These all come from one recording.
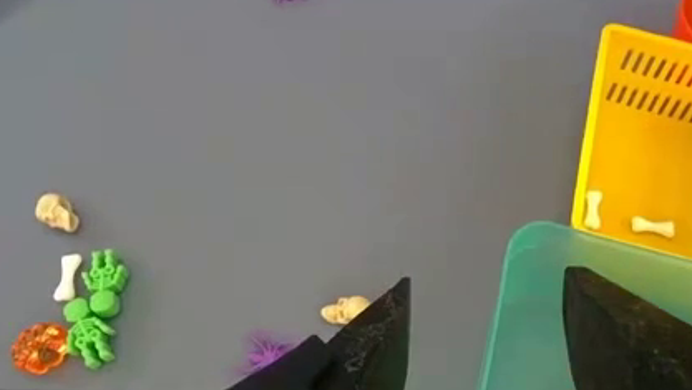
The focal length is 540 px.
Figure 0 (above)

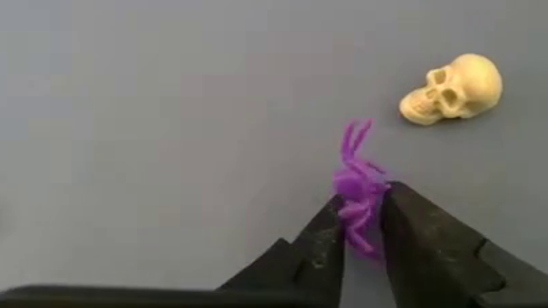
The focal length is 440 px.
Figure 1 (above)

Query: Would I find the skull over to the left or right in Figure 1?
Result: right
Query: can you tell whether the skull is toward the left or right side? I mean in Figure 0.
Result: left
